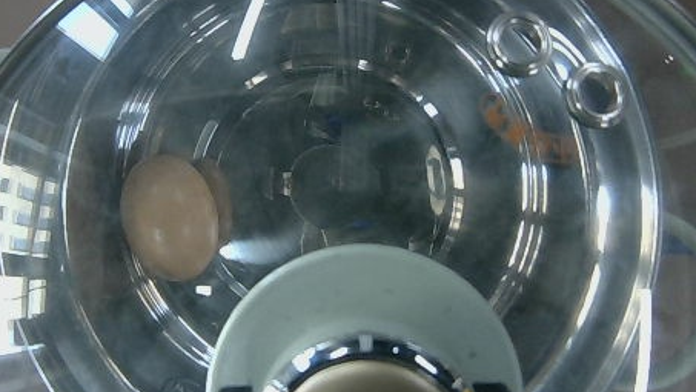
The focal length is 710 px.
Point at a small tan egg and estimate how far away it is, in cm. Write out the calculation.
Pixel: (169, 215)
Opposite edges: (154, 157), (184, 278)
Size in the image = sqrt((184 - 154)^2 + (278 - 157)^2) = 125 px
Actual size ≈ 5.6 cm
Depth = focal length * actual size / size in the image = 710 * 5.6 / 125 = 31.8 cm
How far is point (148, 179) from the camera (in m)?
0.293
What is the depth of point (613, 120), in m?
0.233
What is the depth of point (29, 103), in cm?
21.7
